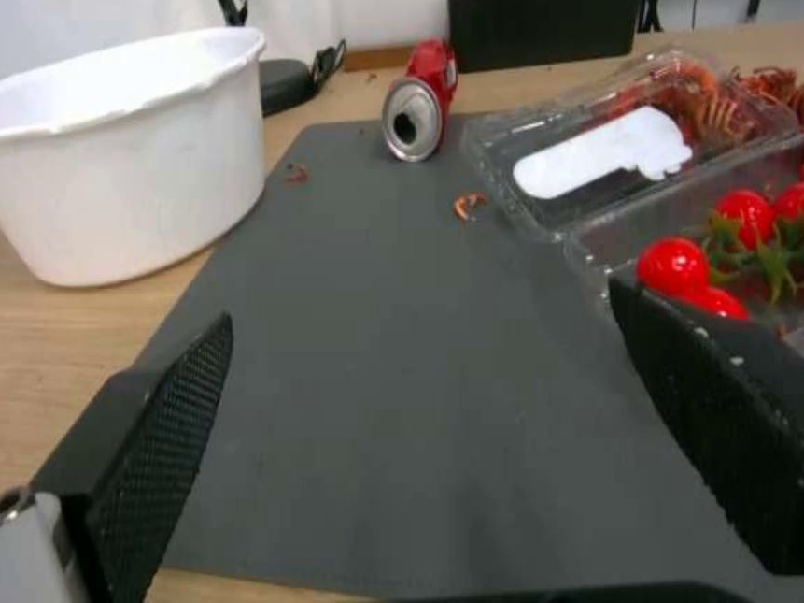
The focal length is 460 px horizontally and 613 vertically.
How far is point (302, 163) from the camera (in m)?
0.429
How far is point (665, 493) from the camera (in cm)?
16.1
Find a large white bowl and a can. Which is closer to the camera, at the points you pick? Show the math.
Large white bowl: pixel (114, 160), depth ≈ 26.5 cm
Can: pixel (418, 99), depth ≈ 38.1 cm
Compare the depths: 26.5 < 38.1
Closer to the camera: large white bowl
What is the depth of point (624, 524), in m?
0.154
